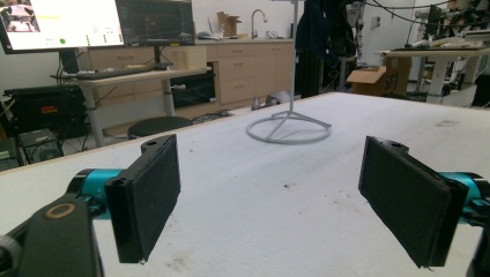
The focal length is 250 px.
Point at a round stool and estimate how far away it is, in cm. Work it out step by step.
Location: (151, 126)
Edge pixels: (127, 132), (186, 118)
Apparent size = sqrt((186 - 127)**2 + (132 - 118)**2) = 61 px
True size ~ 30.0 cm
Distance from the camera = focal length * true size / apparent size = 250 * 30.0 / 61 = 123.0 cm
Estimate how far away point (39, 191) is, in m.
0.257
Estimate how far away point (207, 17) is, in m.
2.940
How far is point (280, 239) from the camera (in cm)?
18.3
